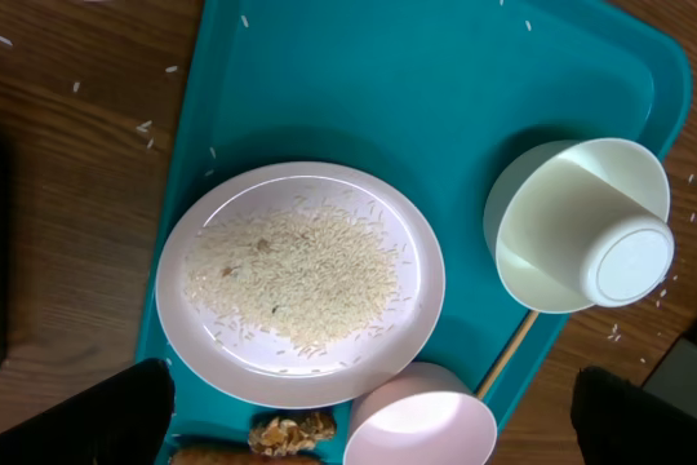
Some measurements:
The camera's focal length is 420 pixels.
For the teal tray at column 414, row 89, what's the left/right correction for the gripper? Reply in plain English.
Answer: About 2.5 cm to the right.
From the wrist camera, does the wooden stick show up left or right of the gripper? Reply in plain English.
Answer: I'm going with right.
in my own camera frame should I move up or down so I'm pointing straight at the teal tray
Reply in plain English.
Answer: Needs to go up.
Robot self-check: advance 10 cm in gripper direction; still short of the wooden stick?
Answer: yes
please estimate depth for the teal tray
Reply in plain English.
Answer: Roughly 25.5 cm.
